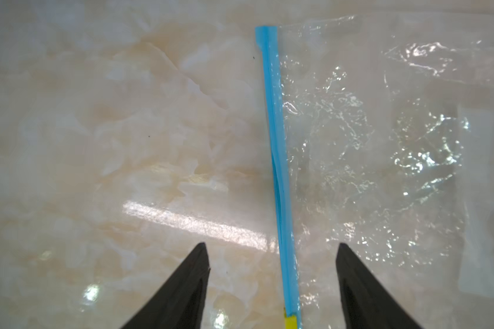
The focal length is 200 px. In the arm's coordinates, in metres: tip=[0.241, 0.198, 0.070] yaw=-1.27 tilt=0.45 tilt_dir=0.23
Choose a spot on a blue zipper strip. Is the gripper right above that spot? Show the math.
Blue zipper strip: pixel (265, 32)
Spot straight below the gripper: (274, 215)
Error right in the picture ≈ -0.007 m
Error up in the picture ≈ 0.125 m
Picture right, in the arm's axes = (cos(yaw), sin(yaw)) = (cos(-1.27), sin(-1.27)) = (0.296, -0.955)
Picture up, in the arm's axes = (-sin(yaw), cos(yaw)) = (0.955, 0.296)
Move = error right * picture right + error up * picture up = -0.007 * (0.296, -0.955) + 0.125 * (0.955, 0.296) = (0.117, 0.044) m
Target = tip + move = (0.241, 0.198) + (0.117, 0.044) = (0.358, 0.242) m
Length of the move = sqrt(0.117^2 + 0.044^2) = 0.125 m
Lined up (within 0.02 m)? 0.125 >= 0.02, so no
